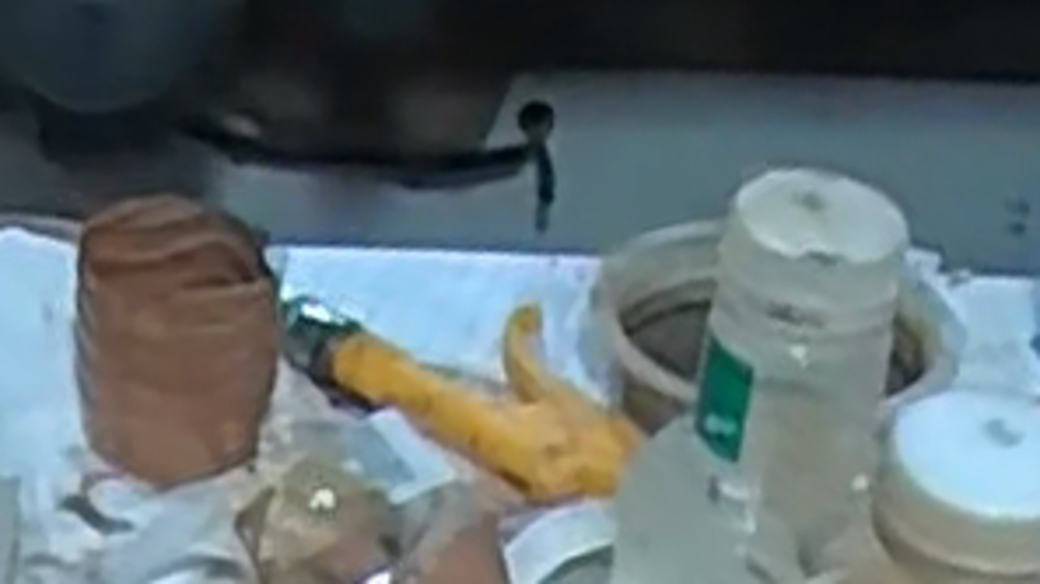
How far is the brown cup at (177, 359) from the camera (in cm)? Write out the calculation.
Edge pixels: (172, 195), (172, 488)
True size ≈ 9.6 cm
Size in the image = 488 - 195 = 293 px
Focal length ≈ 2350 px
Depth = focal length × true size / size in the image = 2350 × 9.6 / 293 = 77.0 cm
